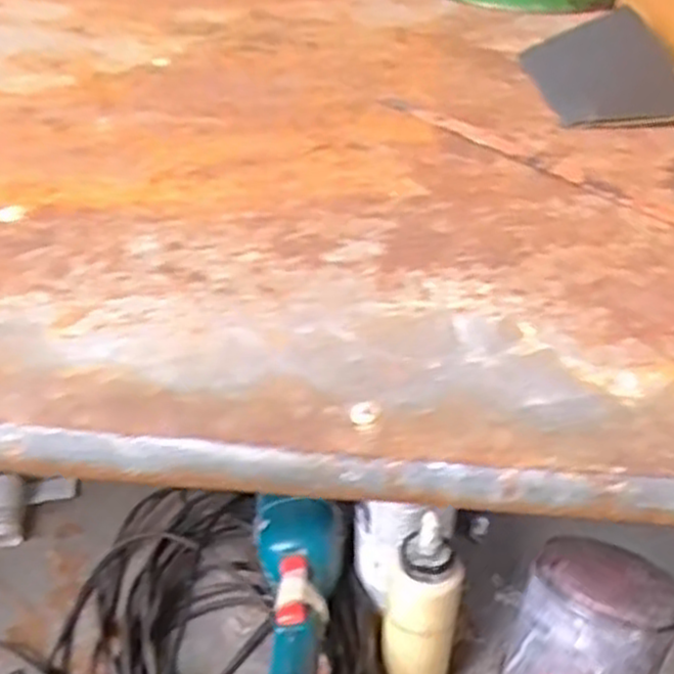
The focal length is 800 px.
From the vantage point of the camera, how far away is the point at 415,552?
1.849ft

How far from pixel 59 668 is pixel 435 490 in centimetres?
56.4

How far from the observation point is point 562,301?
275 mm

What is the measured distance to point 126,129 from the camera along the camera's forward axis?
1.333 ft

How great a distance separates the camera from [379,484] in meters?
0.228

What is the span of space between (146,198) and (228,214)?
0.039m

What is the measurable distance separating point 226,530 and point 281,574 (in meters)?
0.139

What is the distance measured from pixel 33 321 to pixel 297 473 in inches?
4.13

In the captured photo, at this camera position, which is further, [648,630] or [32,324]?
[648,630]

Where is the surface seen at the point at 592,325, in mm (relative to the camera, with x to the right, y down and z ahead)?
(84, -4, 264)

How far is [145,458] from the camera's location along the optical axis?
229mm

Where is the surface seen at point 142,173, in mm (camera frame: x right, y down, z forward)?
(-89, -74, 365)

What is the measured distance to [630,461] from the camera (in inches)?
8.61

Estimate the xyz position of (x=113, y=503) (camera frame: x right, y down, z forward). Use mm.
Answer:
(-235, 175, 825)

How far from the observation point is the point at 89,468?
0.772 ft

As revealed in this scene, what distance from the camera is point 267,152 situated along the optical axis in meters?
0.387

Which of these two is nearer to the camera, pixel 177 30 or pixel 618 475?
pixel 618 475

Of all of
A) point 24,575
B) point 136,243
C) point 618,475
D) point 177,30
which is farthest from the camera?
point 24,575

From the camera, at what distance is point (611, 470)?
0.718ft

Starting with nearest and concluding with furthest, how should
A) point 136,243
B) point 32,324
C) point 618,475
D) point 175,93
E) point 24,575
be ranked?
point 618,475 → point 32,324 → point 136,243 → point 175,93 → point 24,575

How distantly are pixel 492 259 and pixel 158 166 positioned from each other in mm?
164

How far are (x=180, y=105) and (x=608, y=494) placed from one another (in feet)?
1.023

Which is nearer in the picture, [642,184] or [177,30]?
[642,184]
